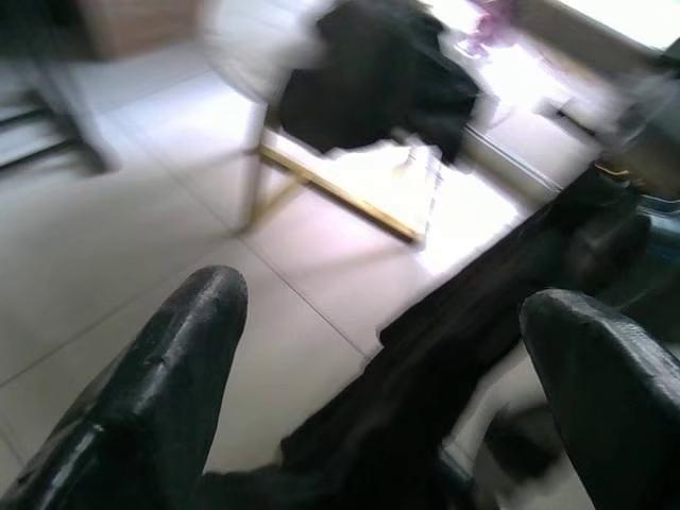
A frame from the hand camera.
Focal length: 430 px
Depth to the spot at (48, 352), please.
Close to 83.2 cm.
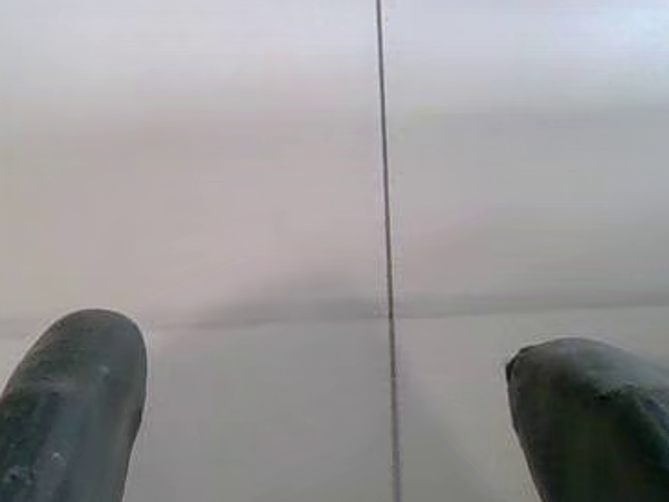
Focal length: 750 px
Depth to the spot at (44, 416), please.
Close to 6.4 cm.
